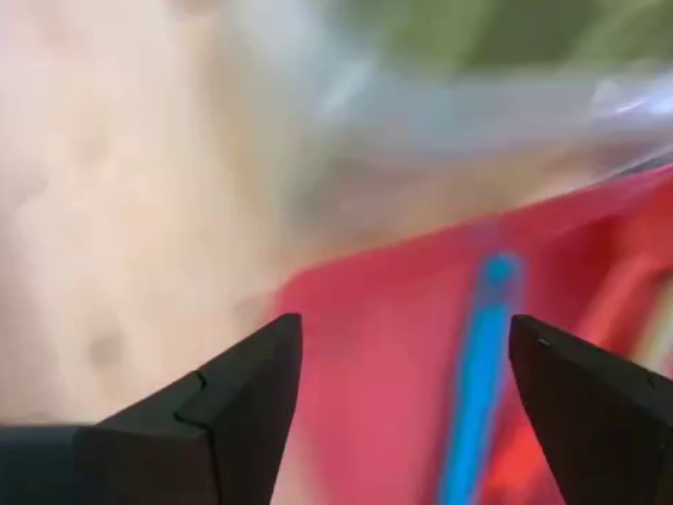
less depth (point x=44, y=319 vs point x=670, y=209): point x=44, y=319
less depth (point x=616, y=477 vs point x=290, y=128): point x=616, y=477
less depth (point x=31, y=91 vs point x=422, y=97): point x=31, y=91
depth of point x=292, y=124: 23.4 centimetres
